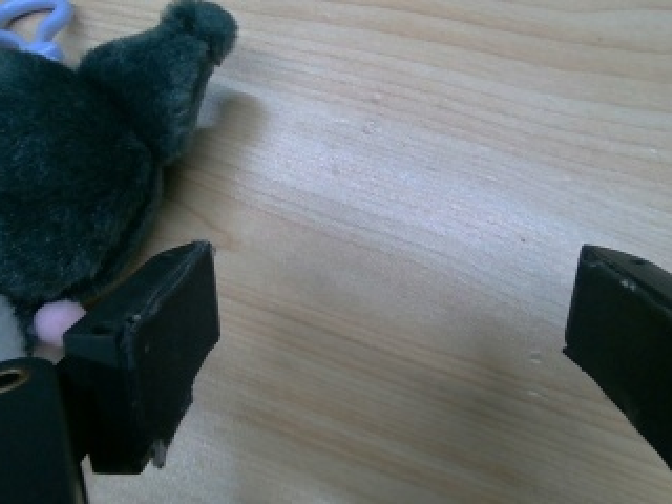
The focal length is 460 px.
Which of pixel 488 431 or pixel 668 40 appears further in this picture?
pixel 668 40

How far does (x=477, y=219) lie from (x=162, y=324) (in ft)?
0.29

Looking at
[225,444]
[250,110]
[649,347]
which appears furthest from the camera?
[250,110]

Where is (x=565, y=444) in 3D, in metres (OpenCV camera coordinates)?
(0.056, 0.047, 0.109)

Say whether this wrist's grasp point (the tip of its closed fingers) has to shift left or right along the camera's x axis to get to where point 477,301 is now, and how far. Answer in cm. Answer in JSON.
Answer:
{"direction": "right", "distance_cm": 2.4}

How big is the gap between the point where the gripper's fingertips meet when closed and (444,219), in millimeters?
27

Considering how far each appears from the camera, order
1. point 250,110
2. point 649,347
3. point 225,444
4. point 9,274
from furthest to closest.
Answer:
point 250,110 → point 225,444 → point 9,274 → point 649,347

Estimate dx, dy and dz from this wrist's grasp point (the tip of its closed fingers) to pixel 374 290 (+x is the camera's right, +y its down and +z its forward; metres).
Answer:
(-0.003, 0.004, 0.010)

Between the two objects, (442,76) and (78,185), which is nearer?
(78,185)

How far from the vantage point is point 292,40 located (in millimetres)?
144

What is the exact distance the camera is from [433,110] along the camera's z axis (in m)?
0.14

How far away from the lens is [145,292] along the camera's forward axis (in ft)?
0.24

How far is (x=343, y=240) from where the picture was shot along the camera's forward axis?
12.6cm

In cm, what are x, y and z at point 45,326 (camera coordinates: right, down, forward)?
(-6.2, 1.6, 9.9)

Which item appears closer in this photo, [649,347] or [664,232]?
[649,347]

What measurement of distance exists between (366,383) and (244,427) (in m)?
0.03

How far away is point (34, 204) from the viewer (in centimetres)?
9.1

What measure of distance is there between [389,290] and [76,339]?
0.08 m

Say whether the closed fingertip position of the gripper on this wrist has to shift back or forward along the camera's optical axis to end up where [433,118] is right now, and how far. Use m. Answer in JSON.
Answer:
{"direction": "forward", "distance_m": 0.023}

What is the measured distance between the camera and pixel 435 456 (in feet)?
0.36

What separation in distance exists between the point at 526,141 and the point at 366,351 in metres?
0.08

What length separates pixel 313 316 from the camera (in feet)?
0.40

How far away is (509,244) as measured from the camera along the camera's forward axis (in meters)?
0.12

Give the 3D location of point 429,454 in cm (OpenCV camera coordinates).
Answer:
(2.3, 4.9, 11.0)

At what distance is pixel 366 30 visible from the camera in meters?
0.14

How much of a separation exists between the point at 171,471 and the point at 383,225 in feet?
0.27

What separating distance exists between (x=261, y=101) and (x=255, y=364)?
77 millimetres
